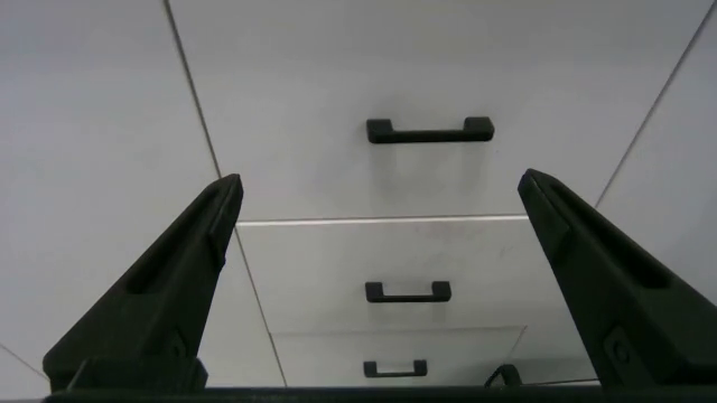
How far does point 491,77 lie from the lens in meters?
0.280

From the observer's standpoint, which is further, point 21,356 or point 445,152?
point 21,356

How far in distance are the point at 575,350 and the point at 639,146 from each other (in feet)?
1.239

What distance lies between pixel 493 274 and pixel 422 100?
0.245 meters

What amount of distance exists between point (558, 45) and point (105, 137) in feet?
1.193

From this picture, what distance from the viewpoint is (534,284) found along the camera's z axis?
45.0cm

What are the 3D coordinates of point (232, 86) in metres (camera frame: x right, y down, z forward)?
(-0.096, -0.092, 0.278)

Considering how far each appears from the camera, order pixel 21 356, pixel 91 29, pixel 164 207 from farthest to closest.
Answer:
pixel 21 356 → pixel 164 207 → pixel 91 29

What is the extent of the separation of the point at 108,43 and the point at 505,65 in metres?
0.288

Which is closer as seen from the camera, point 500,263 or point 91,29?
point 91,29

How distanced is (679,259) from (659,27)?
0.988ft

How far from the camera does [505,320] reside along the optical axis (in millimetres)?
502

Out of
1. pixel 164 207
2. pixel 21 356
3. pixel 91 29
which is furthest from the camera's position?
pixel 21 356

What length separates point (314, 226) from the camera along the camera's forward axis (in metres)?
0.376

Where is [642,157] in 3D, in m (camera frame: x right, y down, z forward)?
(0.258, -0.045, 0.330)

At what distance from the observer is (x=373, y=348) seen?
54.7 cm

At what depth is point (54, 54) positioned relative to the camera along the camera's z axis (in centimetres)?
25.9

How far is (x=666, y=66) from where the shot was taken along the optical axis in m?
0.276

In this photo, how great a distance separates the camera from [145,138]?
0.305 metres

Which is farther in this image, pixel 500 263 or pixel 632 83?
pixel 500 263

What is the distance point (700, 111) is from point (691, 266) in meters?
0.234

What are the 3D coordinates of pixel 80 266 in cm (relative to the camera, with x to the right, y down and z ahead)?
(-31.4, 6.8, 40.9)

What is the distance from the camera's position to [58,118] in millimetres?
291
